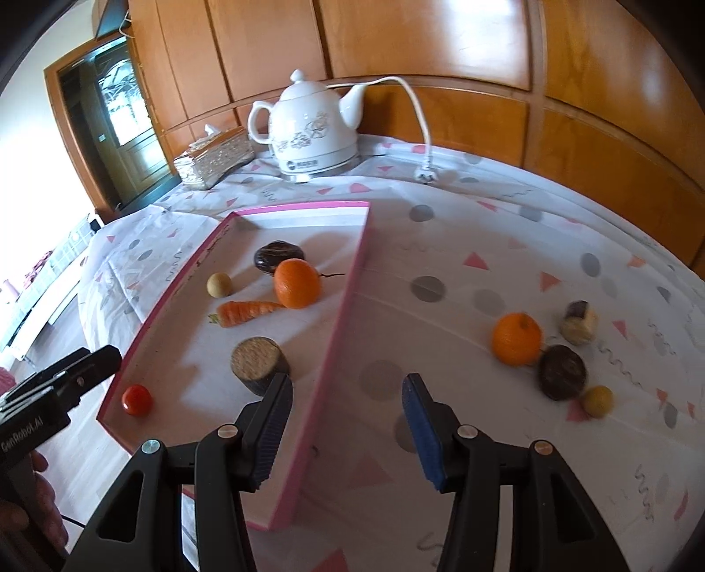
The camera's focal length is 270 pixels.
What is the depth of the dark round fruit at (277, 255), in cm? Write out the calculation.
Real span ≈ 4.3 cm
Endpoints: (255, 265), (298, 246)
Span in the image = sqrt((298 - 255)^2 + (265 - 246)^2) = 47 px
Distance from the camera = focal length * real span / span in the image = 270 * 4.3 / 47 = 24.7 cm
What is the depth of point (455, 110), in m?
0.324
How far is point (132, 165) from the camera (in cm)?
264.8
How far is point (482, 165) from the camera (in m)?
0.342
